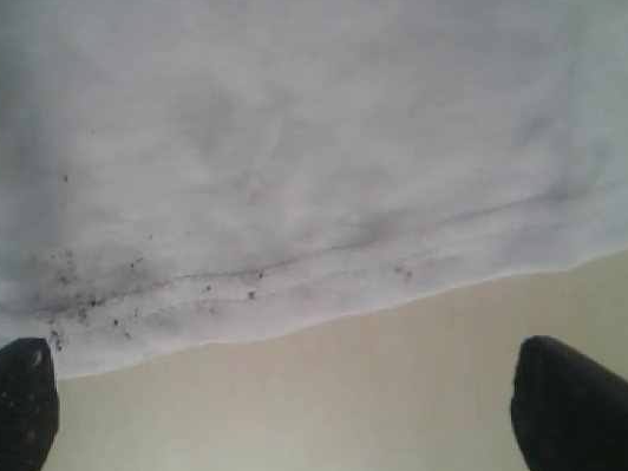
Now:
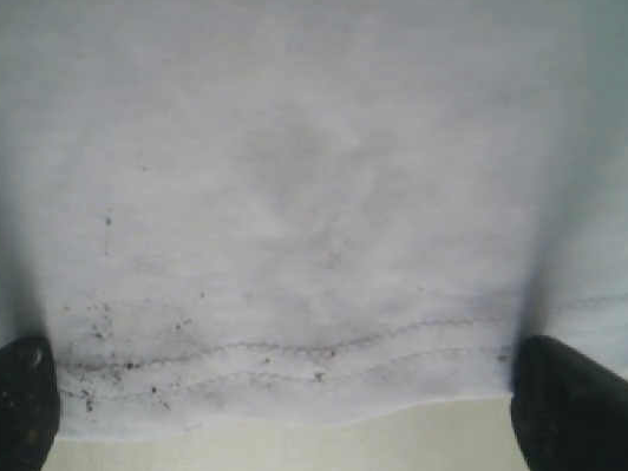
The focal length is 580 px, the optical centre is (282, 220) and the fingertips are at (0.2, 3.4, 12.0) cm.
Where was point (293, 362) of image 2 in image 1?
[230, 287]
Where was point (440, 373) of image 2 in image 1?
[352, 289]
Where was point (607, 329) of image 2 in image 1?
[478, 239]
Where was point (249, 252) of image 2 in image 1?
[186, 197]
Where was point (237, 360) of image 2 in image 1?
[183, 291]
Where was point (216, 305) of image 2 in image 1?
[162, 244]
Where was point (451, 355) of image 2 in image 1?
[359, 273]
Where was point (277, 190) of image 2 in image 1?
[204, 144]
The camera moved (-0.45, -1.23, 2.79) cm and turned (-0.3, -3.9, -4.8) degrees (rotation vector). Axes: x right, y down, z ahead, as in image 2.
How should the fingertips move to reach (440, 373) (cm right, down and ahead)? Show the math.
Same point in image 1: (352, 289)
Lens distortion: small
With the camera's turn undone = (352, 289) rotated by (0.3, 3.9, 4.8) degrees = (386, 294)
Shift in y = 294 - 373 = -79 px
Pixels from centre = 294 - 220 = 74 px
Depth = (focal length * move down - pixels from centre * move ahead) / shift = (580 * (-1.23) - 74 * 2.79) / (-79) = (-713.4 - 206.46) / (-79) = -919.86 / (-79) = 11.6 cm
Right of the camera = (x - centre x) * depth / focal length = (440 - 282) * 11.6 / 580 = 3.2 cm
Down from the camera = (y - centre y) * depth / focal length = (373 - 220) * 11.6 / 580 = 3.1 cm
Offset = (right, down, depth) - fingertips = (3.2, 3.1, 11.6) - (0.2, 3.4, 12.0) = (3.0, -0.3, -0.4) cm
Would closing now pinch that exact spot? maybe
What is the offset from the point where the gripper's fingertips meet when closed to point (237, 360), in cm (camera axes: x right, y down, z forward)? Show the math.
Same point in image 1: (183, 291)
Lens distortion: small
With the camera's turn undone = (183, 291) rotated by (0.3, 3.9, 4.8) degrees = (218, 280)
Shift in y = 280 - 360 = -80 px
Pixels from centre = 280 - 220 = 60 px
Depth = (focal length * move down - pixels from centre * move ahead) / shift = (580 * (-1.23) - 60 * 2.79) / (-80) = (-713.4 - 167.4) / (-80) = -880.8 / (-80) = 11.0 cm
Right of the camera = (x - centre x) * depth / focal length = (237 - 282) * 11.0 / 580 = -0.9 cm
Down from the camera = (y - centre y) * depth / focal length = (360 - 220) * 11.0 / 580 = 2.7 cm
Offset = (right, down, depth) - fingertips = (-0.9, 2.7, 11.0) - (0.2, 3.4, 12.0) = (-1.1, -0.7, -1.0) cm
Would closing now pinch that exact spot? maybe
